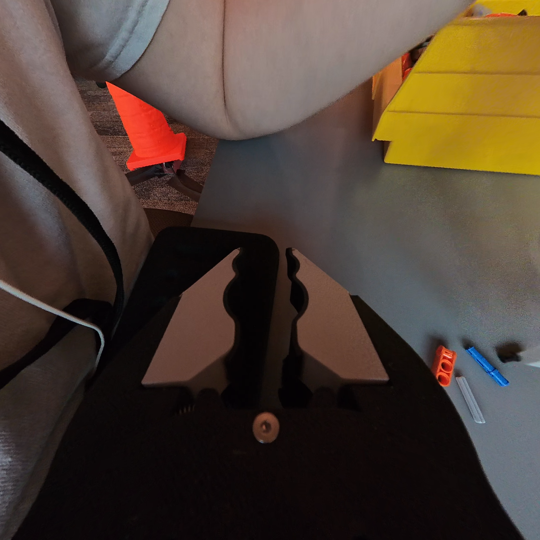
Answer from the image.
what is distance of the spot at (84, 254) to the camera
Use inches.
5.1 inches
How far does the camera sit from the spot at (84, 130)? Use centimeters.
13.1 centimeters
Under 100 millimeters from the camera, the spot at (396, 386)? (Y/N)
Y
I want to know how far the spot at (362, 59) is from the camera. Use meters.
0.147 meters
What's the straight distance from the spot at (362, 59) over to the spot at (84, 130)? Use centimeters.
17.7 centimeters
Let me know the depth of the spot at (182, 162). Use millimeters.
1251 millimeters
